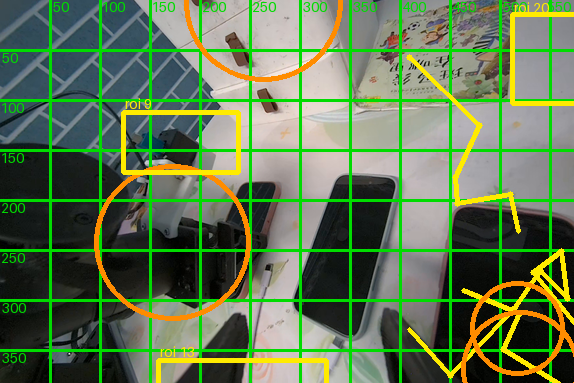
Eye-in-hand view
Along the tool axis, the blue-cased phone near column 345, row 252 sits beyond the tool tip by 4.4 inches.
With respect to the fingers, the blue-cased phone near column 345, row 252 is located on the right.
